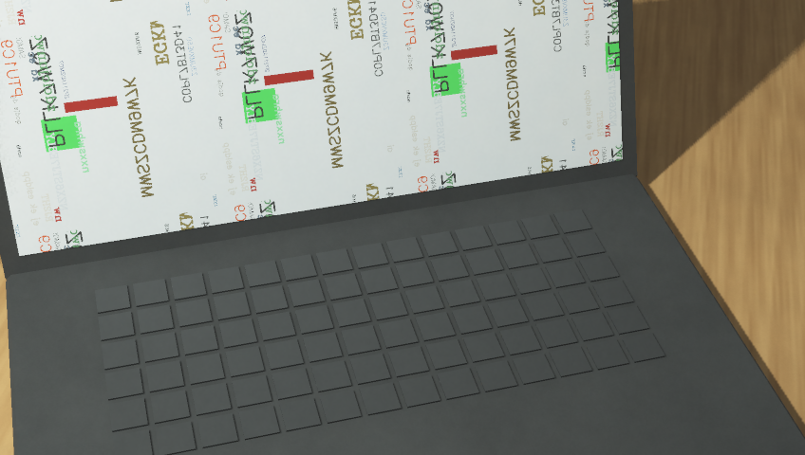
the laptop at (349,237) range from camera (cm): 65
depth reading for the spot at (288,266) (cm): 63
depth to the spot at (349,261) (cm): 63
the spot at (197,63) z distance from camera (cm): 61
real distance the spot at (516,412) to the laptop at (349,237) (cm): 14
